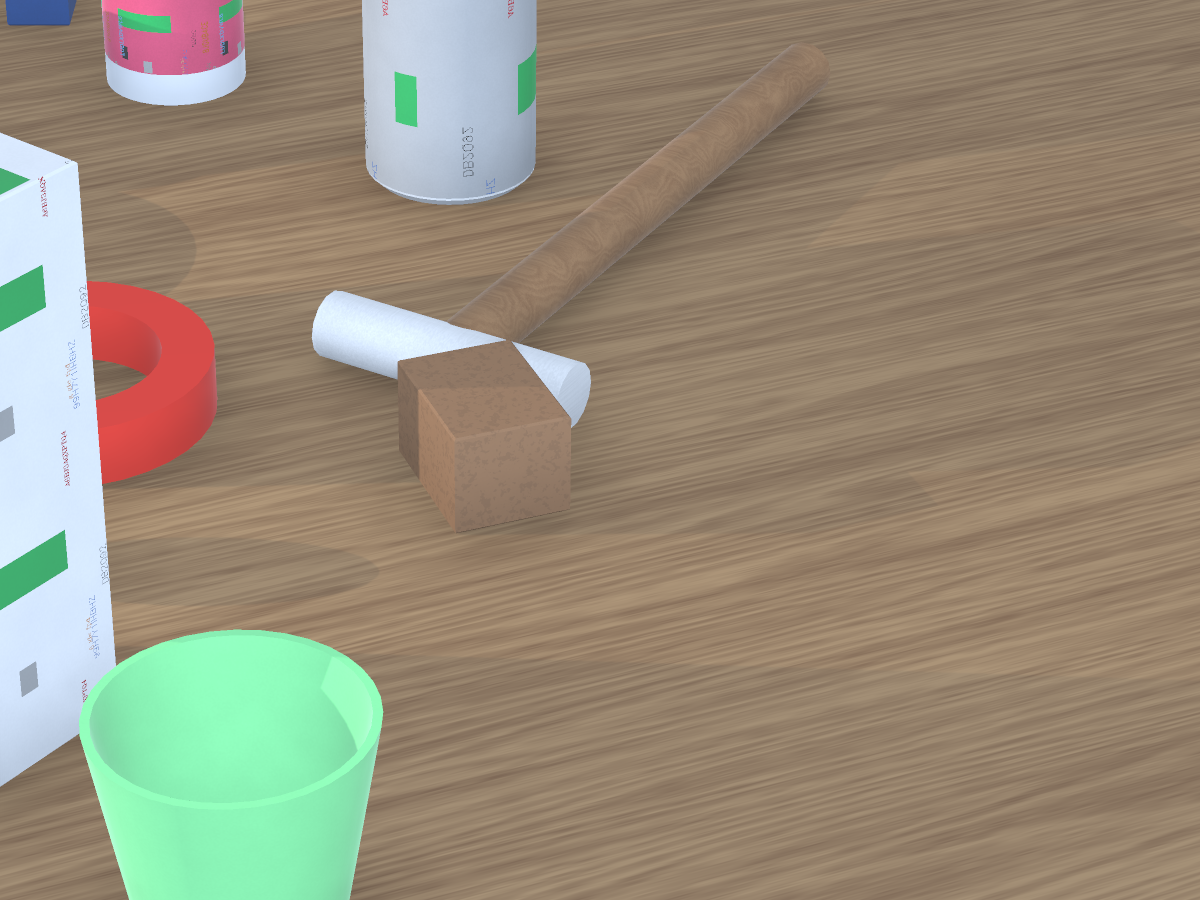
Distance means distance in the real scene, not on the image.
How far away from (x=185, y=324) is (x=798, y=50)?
1.176 feet

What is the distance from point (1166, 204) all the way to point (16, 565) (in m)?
0.597

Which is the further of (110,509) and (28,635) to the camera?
(110,509)

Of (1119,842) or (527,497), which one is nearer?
(1119,842)

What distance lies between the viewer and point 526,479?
117.7 centimetres

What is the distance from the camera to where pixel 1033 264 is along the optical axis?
4.461ft

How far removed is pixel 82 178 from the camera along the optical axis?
1413mm

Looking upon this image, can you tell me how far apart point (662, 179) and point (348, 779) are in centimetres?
49.5

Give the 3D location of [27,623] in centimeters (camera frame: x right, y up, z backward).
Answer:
(-18.1, -5.5, -103.0)

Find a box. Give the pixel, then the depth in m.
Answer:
(484, 435), 1.160 m

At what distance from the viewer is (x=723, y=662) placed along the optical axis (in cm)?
111.2

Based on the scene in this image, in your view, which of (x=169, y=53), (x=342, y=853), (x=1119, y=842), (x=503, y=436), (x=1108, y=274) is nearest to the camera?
(x=342, y=853)

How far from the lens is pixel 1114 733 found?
108.1 cm

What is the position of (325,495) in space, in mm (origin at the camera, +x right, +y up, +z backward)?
(-101, -17, -1198)

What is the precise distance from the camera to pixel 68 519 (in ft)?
3.378

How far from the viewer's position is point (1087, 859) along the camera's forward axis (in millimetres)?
1024

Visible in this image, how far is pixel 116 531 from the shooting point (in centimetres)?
117.6

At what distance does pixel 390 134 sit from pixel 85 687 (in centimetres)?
39.2
